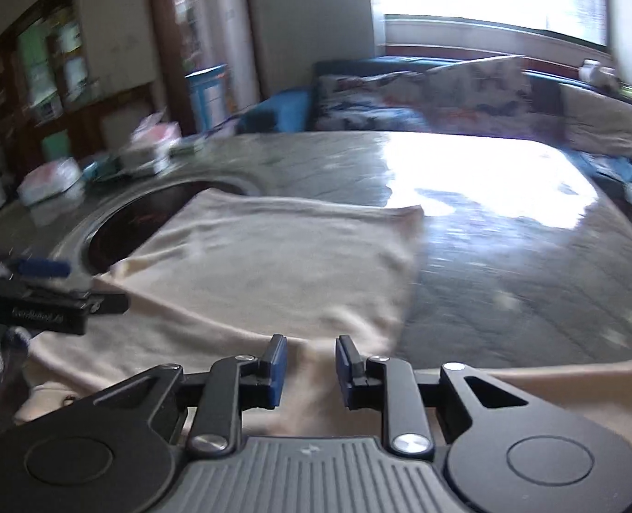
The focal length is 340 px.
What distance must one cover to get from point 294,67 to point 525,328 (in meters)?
2.197

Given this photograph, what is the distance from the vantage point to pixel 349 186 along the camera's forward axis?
417 mm

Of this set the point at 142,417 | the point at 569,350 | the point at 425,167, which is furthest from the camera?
the point at 425,167

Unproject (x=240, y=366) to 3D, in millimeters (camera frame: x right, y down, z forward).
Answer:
(-21, 31, 92)

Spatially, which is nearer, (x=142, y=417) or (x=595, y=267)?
(x=142, y=417)

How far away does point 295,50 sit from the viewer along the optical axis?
6.288ft

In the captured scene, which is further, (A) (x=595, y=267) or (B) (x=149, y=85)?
(B) (x=149, y=85)

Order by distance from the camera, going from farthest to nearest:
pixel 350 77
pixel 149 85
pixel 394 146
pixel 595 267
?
pixel 149 85
pixel 350 77
pixel 394 146
pixel 595 267

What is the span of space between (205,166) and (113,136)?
2.671 meters

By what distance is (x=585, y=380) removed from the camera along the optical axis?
6.10 inches

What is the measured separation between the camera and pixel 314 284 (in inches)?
10.45

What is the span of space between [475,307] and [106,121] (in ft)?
10.066

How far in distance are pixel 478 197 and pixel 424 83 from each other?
5.440ft

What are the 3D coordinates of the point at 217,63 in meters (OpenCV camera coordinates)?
(-1.267, -2.519, 3.842)

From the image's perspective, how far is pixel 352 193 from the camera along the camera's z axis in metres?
0.400

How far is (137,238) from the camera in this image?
14.94 inches

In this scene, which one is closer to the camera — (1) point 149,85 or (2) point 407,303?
(2) point 407,303

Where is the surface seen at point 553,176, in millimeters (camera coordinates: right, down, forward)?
(353, -120, 414)

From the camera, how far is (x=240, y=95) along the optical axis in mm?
4185

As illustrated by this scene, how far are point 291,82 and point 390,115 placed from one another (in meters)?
0.795

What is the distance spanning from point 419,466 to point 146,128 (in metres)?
0.700

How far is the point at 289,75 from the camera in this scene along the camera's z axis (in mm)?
2017

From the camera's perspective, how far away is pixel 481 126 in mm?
1612
